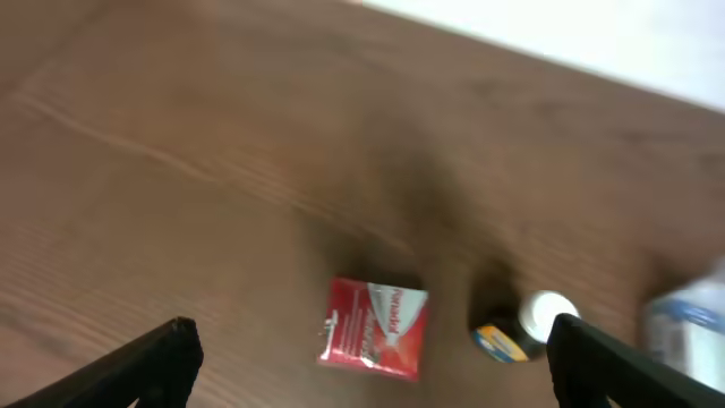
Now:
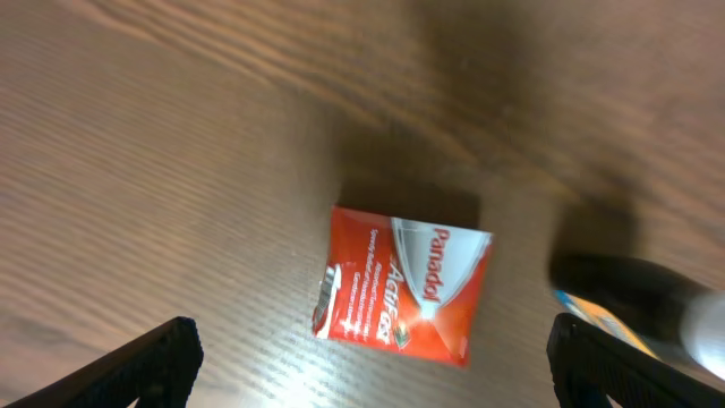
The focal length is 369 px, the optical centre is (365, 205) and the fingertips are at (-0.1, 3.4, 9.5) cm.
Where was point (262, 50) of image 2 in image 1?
[287, 190]
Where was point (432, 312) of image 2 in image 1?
[394, 340]
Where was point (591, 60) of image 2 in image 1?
[481, 202]
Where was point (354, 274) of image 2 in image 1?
[345, 316]
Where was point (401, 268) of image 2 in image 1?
[374, 312]
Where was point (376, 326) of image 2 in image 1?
[359, 350]
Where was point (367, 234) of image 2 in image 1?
[353, 292]
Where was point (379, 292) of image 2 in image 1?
[361, 327]
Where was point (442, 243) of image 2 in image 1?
[398, 297]
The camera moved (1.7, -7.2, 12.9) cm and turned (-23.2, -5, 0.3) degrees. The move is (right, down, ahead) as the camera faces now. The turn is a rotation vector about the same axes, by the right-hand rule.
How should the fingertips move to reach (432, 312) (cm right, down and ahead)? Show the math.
Match in image 1: (394, 340)
Lens distortion: small
Without the rotation = (394, 340) rotated by (23.2, 5, -0.3) degrees = (425, 185)
Disparity in y = 185 - 312 = -127 px
Pixels from centre = 185 - 205 = -20 px
Depth = (focal length * move down - pixels from centre * move ahead) / disparity = (369 * (-7.2) - (-20) * 12.9) / (-127) = (-2656.8 - (-258)) / (-127) = -2398.8 / (-127) = 18.9 cm
Right of the camera = (x - centre x) * depth / focal length = (432 - 365) * 18.9 / 369 = 3.4 cm
Down from the camera = (y - centre y) * depth / focal length = (312 - 205) * 18.9 / 369 = 5.5 cm
Offset = (right, down, depth) - fingertips = (3.4, 5.5, 18.9) - (-0.1, 3.4, 9.5) = (3.5, 2.1, 9.4) cm
Would the fingertips close on that exact spot? no
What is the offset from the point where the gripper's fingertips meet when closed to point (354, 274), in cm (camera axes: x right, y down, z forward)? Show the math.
Match in image 1: (345, 316)
Lens distortion: small
Without the rotation = (345, 316) rotated by (23.2, 5, -0.3) degrees = (378, 163)
Disparity in y = 163 - 274 = -111 px
Pixels from centre = 163 - 205 = -42 px
Depth = (focal length * move down - pixels from centre * move ahead) / disparity = (369 * (-7.2) - (-42) * 12.9) / (-111) = (-2656.8 - (-541.8)) / (-111) = -2115 / (-111) = 19.1 cm
Right of the camera = (x - centre x) * depth / focal length = (354 - 365) * 19.1 / 369 = -0.6 cm
Down from the camera = (y - centre y) * depth / focal length = (274 - 205) * 19.1 / 369 = 3.6 cm
Offset = (right, down, depth) - fingertips = (-0.6, 3.6, 19.1) - (-0.1, 3.4, 9.5) = (-0.5, 0.2, 9.6) cm
Would the fingertips close on that exact spot? no
